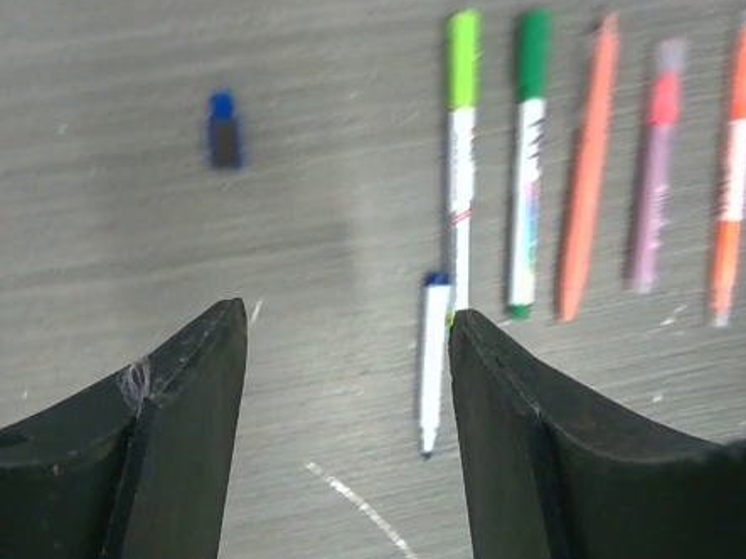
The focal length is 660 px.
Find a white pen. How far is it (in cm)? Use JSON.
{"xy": [438, 285], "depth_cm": 30.4}
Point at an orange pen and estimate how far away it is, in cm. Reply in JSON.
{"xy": [588, 179], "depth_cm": 30.3}
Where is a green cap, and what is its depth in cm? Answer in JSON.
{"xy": [463, 24], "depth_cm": 29.0}
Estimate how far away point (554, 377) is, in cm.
9.9
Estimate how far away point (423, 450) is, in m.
0.310
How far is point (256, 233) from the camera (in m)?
0.296
